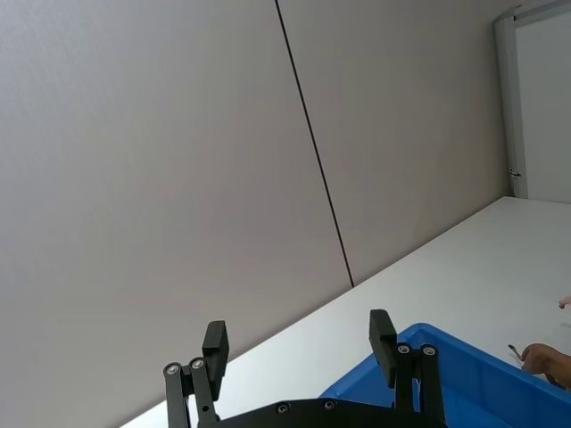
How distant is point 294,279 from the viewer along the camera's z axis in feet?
1.849

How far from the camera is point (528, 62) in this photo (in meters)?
0.636

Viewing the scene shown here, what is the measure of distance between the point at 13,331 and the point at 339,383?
37.0cm

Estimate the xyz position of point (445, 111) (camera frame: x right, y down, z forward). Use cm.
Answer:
(29.8, -18.4, 65.7)

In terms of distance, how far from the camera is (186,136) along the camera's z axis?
454 mm

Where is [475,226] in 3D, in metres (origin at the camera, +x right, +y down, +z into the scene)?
(0.370, 0.033, 0.685)

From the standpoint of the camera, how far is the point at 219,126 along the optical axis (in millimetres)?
472

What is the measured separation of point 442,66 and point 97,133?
0.580 metres

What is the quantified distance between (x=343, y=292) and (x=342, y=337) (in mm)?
119

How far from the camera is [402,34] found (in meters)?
0.584

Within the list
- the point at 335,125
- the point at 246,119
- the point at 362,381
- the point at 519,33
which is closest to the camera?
the point at 362,381

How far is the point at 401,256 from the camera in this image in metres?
0.663

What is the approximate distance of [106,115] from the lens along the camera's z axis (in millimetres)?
410

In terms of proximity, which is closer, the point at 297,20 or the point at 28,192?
the point at 28,192

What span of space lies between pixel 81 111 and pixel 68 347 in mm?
285

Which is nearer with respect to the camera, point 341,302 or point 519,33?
point 341,302

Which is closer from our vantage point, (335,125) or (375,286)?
(335,125)

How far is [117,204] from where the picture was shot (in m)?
0.430

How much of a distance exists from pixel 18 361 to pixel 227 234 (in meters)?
0.284

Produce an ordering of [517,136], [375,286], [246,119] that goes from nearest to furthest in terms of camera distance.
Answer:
[246,119] < [375,286] < [517,136]

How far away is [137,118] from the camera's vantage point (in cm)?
42.5

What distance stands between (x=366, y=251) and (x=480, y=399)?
0.309m

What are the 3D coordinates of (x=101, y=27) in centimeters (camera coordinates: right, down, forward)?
(-21.0, -20.6, 39.4)
